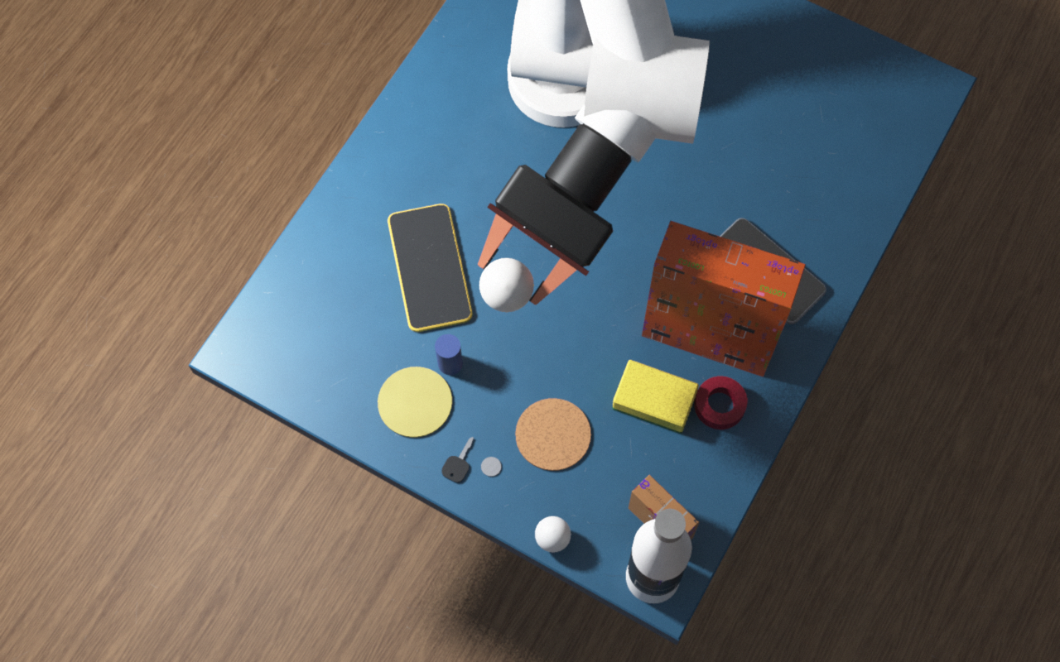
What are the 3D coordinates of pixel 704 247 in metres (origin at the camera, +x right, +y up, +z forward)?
(0.185, 0.089, 1.546)

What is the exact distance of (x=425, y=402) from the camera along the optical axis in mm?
1696

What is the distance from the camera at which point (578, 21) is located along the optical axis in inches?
65.85

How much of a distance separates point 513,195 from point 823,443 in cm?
100.4

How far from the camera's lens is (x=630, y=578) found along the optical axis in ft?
5.17

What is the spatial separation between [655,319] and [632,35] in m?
0.36

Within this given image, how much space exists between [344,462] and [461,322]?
2.118 feet

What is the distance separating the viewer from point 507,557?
224.3 cm

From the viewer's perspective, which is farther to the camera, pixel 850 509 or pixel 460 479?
pixel 850 509

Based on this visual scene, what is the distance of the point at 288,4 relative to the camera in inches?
103.58

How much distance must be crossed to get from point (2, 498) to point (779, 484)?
4.010 ft

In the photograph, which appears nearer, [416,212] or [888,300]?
[416,212]

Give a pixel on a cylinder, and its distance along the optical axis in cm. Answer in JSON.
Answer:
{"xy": [449, 354], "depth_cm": 166.3}

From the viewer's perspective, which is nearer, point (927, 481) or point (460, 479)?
point (460, 479)

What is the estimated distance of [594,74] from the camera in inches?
57.27

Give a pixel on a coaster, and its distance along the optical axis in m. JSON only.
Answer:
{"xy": [552, 434], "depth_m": 1.680}

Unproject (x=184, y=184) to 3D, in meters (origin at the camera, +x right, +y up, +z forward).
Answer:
(-0.593, 0.252, 2.493)

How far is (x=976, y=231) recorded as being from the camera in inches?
96.49

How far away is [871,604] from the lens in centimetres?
221.2
